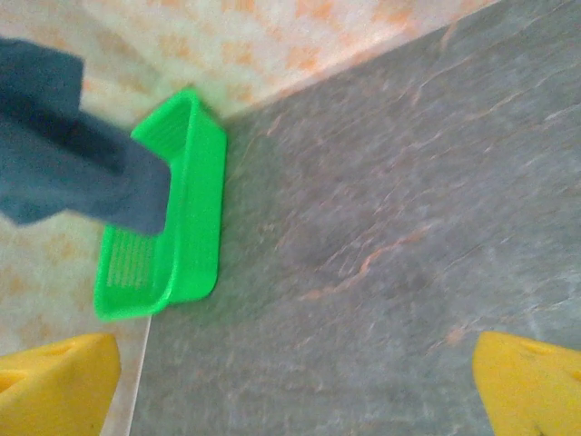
By my estimate, the surface at column 296, row 288 is 18 inches from the camera.
Between the surface at column 516, row 200 and the surface at column 293, row 110, the one more in the foreground is the surface at column 516, row 200.
The 3D distance between the surface at column 296, row 288 and the surface at column 236, row 367 comes to 6 inches.
In this image, the surface at column 214, row 186 is behind the surface at column 523, row 141 by roughly 10 inches.
The distance between the lens and the surface at column 236, row 367 is 19 inches.
The surface at column 323, row 122 sits 20 inches from the camera.
The direct distance between the surface at column 523, row 141 and the surface at column 293, row 110 works out to 13 inches.
As the crow flies, the surface at column 323, row 122 to the surface at column 516, row 200 is 11 inches.
